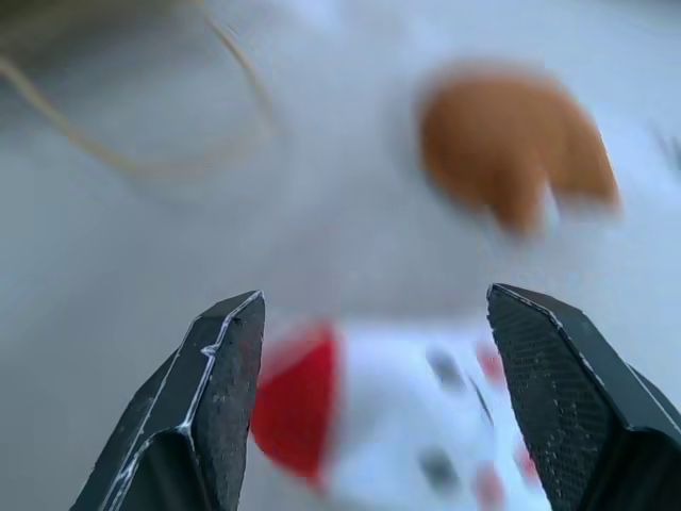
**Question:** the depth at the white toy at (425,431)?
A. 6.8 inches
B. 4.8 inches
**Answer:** B

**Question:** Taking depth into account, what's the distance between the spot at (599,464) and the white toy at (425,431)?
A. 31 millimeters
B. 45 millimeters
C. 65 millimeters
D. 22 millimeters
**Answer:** C

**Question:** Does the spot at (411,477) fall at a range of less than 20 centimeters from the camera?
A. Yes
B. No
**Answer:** A

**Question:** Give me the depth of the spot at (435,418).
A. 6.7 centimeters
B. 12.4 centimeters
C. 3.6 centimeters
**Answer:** B

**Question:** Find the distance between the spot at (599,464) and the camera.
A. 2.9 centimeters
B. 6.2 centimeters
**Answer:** B

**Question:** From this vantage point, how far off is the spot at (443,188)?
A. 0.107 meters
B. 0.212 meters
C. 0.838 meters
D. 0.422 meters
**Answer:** B

